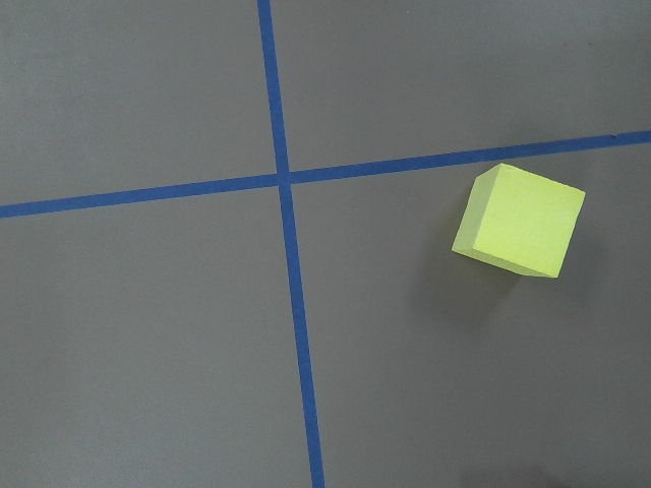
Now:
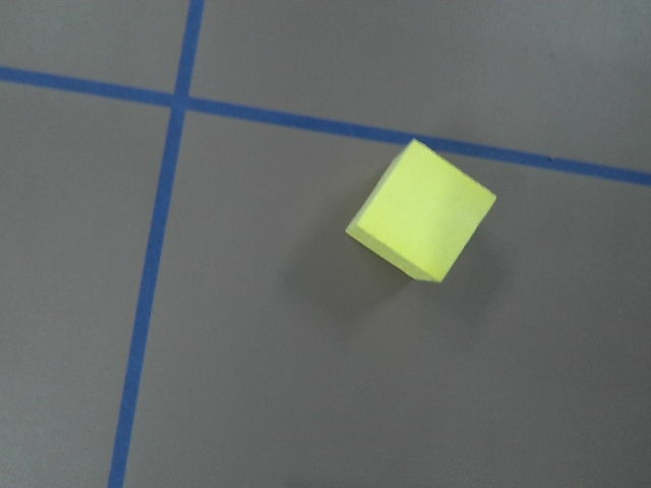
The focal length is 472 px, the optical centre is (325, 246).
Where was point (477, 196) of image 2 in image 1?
[568, 196]
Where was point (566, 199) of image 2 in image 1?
[638, 169]
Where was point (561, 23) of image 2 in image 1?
[593, 14]
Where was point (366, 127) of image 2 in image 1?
[445, 156]
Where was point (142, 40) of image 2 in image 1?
[240, 136]
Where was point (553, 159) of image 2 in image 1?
[617, 136]
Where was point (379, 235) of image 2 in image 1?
[494, 251]
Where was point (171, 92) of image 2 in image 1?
[275, 172]
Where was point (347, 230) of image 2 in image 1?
[453, 248]
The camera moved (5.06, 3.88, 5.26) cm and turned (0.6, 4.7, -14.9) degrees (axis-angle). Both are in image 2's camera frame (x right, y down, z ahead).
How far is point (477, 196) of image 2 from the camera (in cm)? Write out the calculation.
Match in image 1: (568, 196)
Lens distortion: small
Without the rotation = (568, 196) rotated by (-0.6, -4.7, 14.9) degrees = (525, 260)
Parallax in y = 260 − 196 = 64 px
Pixels from centre = 260 − 246 = 14 px
Depth = (focal length × move down − pixels from centre × move ahead) ÷ parallax = (472 × 3.88 − 14 × 5.26) ÷ 64 = (1831.36 − 73.64) ÷ 64 = 1757.72 ÷ 64 = 27.5 cm
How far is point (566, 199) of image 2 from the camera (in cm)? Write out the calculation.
Match in image 1: (638, 169)
Lens distortion: small
Without the rotation = (638, 169) rotated by (-0.6, -4.7, 14.9) degrees = (593, 252)
Parallax in y = 252 − 199 = 53 px
Pixels from centre = 252 − 246 = 6 px
Depth = (focal length × move down − pixels from centre × move ahead) ÷ parallax = (472 × 3.88 − 6 × 5.26) ÷ 53 = (1831.36 − 31.56) ÷ 53 = 1799.8 ÷ 53 = 34.0 cm
